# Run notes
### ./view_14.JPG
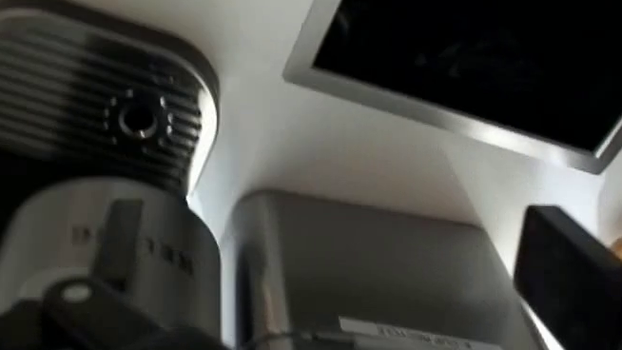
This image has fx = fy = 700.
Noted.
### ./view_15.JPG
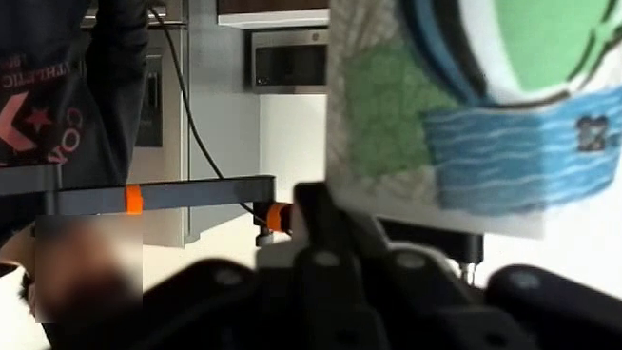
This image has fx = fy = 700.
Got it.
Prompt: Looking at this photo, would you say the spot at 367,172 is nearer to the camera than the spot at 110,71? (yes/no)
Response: yes

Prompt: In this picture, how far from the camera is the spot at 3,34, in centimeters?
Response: 112.8 centimetres

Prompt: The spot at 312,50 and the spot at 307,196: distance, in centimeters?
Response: 323.4 centimetres

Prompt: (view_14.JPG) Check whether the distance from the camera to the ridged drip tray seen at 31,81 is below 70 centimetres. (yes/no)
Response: yes

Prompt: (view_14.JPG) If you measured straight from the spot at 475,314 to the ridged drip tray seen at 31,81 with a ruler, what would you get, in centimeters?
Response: 37.3 centimetres

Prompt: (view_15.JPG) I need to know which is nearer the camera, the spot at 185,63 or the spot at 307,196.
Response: the spot at 307,196

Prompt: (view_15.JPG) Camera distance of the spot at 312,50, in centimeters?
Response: 334.0 centimetres

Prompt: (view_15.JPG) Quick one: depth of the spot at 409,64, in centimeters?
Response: 12.4 centimetres

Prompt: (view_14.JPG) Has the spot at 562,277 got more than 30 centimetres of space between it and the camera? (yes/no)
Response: no

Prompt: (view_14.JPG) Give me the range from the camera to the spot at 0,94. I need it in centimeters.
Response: 49.1 centimetres

